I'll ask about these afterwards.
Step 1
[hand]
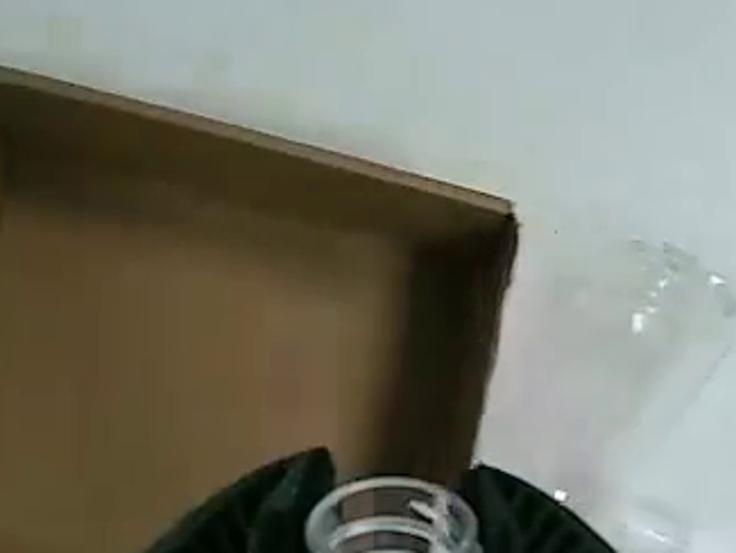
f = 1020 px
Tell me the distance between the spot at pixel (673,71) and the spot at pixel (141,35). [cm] 18.4
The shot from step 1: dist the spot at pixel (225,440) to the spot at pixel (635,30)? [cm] 20.2
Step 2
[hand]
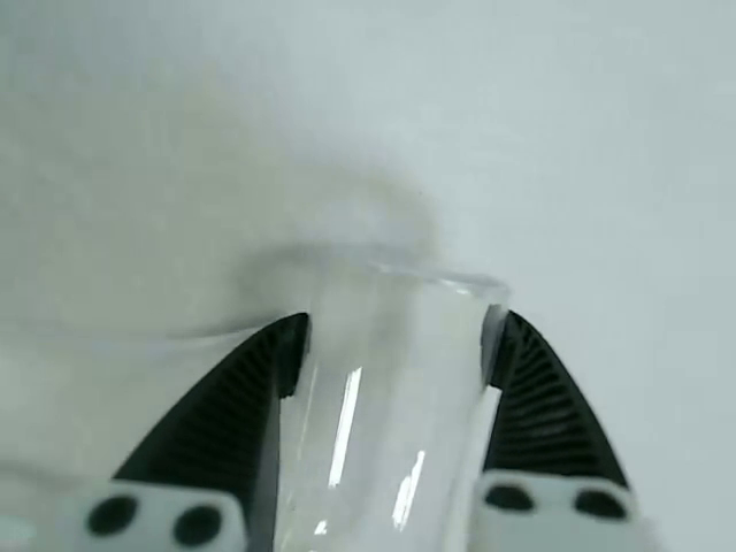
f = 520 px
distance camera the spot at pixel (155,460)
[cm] 8.3
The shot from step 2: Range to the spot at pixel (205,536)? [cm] 7.0
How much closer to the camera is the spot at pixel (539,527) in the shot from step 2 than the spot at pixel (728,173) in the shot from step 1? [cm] 28.2
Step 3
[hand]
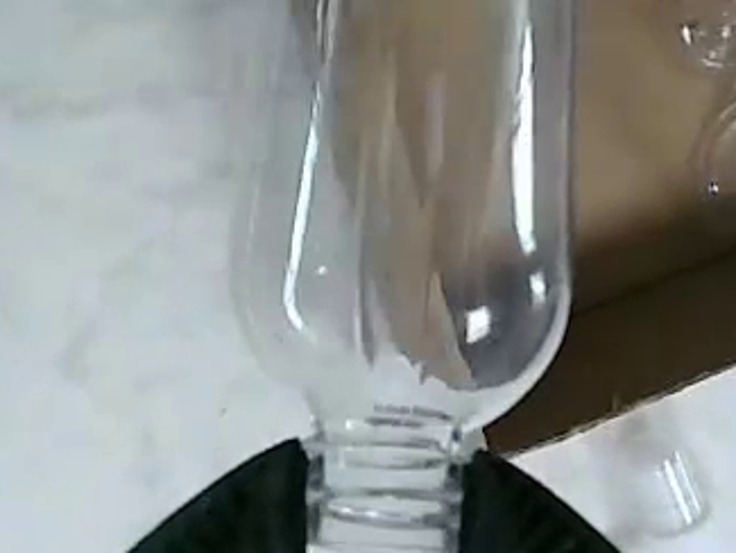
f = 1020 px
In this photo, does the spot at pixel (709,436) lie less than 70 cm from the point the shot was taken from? Yes.
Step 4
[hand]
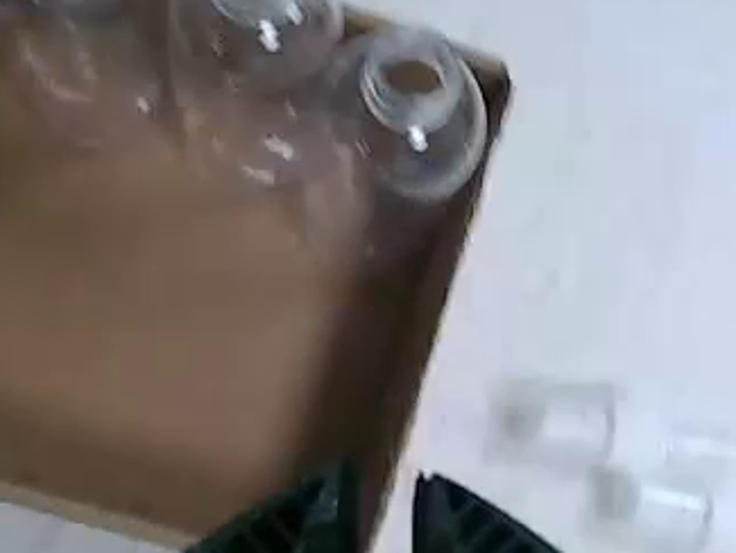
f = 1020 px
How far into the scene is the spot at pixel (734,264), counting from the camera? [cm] 33.5
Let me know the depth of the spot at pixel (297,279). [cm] 32.1
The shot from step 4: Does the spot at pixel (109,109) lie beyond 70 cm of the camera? No.
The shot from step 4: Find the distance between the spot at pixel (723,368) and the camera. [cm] 32.5
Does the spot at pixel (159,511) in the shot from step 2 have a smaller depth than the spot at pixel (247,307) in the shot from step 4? Yes.
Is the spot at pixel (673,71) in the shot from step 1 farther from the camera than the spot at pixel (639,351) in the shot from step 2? Yes.
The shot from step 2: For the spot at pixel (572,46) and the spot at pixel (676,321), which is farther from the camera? spot at pixel (676,321)
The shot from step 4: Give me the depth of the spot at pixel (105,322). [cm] 31.3
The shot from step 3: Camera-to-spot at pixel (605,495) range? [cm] 28.9
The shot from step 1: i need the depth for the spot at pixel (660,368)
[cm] 33.0
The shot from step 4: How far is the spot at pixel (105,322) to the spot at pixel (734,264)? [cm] 20.3
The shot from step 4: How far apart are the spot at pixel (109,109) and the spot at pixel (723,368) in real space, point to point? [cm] 21.0
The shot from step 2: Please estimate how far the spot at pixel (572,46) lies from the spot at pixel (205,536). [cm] 13.0
